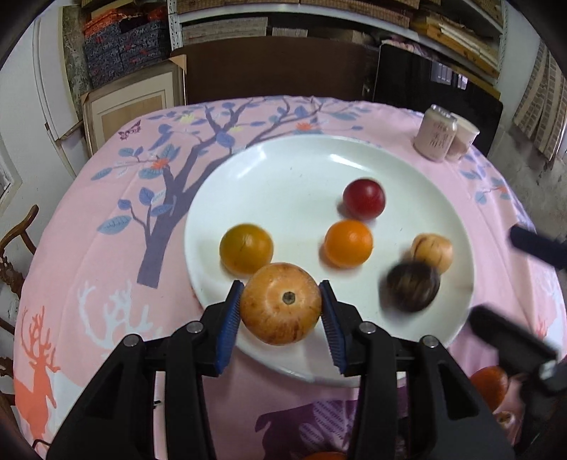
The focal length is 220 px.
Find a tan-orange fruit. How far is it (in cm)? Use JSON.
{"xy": [280, 300], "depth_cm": 9.7}
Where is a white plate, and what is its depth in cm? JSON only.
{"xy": [284, 185], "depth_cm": 22.3}
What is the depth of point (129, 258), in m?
0.169
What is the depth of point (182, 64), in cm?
66.4
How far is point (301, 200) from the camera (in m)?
0.213
